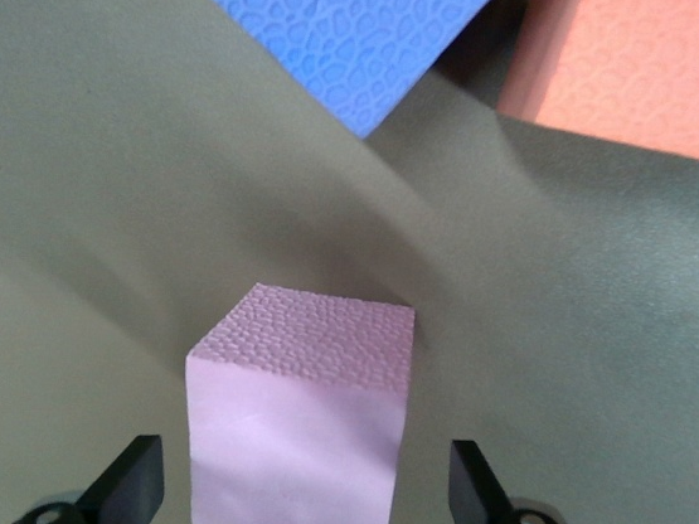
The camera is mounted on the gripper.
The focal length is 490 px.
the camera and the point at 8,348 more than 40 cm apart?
Nope
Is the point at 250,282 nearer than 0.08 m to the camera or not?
Nope
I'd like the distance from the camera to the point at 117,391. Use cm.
Roughly 20.7 cm
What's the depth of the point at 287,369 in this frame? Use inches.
Roughly 5.0 in
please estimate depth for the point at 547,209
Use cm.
Roughly 16.0 cm
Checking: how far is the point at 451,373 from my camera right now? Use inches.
Roughly 7.2 in
